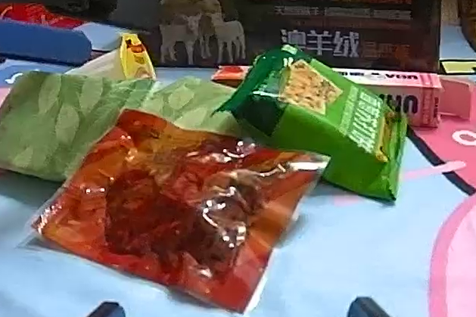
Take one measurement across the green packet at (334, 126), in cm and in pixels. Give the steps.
True size ~ 7.5 cm
Endpoints: (247, 72), (400, 167)
Apparent size = sqrt((400 - 247)**2 + (167 - 72)**2) = 180 px
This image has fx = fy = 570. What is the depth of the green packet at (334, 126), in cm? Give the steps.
Depth = focal length * true size / apparent size = 570 * 7.5 / 180 = 23.8 cm
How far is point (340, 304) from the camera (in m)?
0.169
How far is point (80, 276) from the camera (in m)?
0.189
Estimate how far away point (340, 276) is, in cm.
18.0
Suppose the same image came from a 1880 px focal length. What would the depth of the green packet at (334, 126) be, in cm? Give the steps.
Depth = focal length * true size / apparent size = 1880 * 7.5 / 180 = 78.3 cm
